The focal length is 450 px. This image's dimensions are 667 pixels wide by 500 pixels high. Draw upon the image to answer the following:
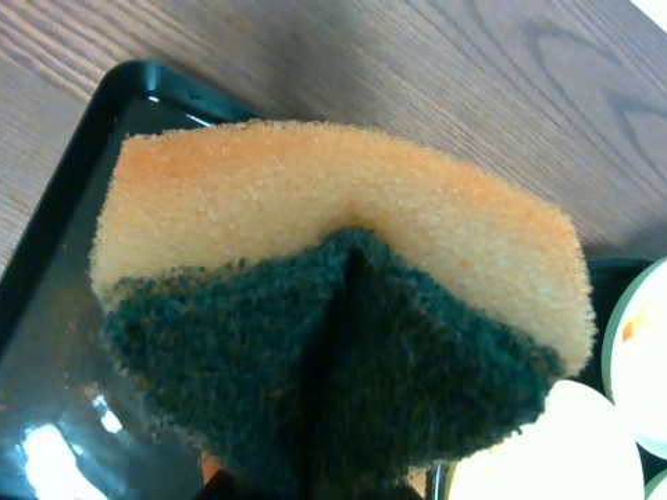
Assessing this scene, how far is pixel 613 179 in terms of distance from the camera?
416 millimetres

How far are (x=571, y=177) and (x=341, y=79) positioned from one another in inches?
8.71

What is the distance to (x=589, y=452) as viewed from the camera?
1.242 ft

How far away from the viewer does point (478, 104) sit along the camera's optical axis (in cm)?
37.0

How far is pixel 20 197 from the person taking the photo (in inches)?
9.96

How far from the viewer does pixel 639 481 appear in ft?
1.23

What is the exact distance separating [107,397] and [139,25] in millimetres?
234

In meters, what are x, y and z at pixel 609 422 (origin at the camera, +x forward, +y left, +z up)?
(0.371, -0.221, -0.139)

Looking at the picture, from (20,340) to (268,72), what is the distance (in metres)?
0.23

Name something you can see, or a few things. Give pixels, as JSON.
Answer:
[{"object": "orange sponge", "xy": [335, 221]}]

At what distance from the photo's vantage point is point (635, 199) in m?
0.42

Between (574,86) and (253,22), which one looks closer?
(253,22)

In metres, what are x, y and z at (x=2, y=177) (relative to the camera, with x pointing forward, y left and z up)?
(0.250, 0.193, 0.042)

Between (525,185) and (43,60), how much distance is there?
1.182ft

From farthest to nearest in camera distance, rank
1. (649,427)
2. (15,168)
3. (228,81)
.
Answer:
(649,427) > (228,81) > (15,168)

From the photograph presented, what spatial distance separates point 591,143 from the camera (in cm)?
40.9

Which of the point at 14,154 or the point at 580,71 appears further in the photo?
the point at 580,71

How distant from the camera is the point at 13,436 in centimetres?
24.3
